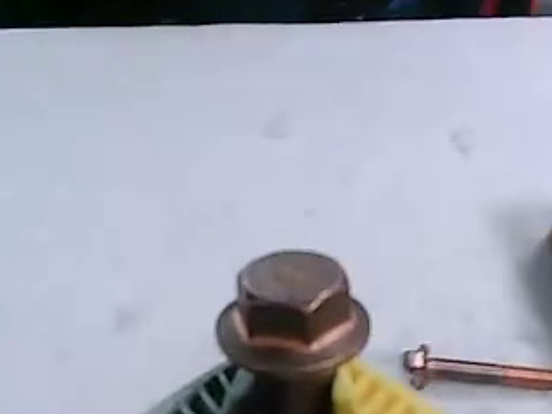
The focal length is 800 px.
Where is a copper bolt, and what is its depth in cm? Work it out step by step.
Location: (425, 366)
Edges: (405, 366), (547, 368)
Size in pixels = sqrt((547 - 405)^2 + (368 - 366)^2) = 142 px
Real size ≈ 7.0 cm
Distance = focal length * real size / size in pixels = 800 * 7.0 / 142 = 39.4 cm
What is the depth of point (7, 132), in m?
0.453
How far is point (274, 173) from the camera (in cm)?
45.2
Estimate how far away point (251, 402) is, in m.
0.111
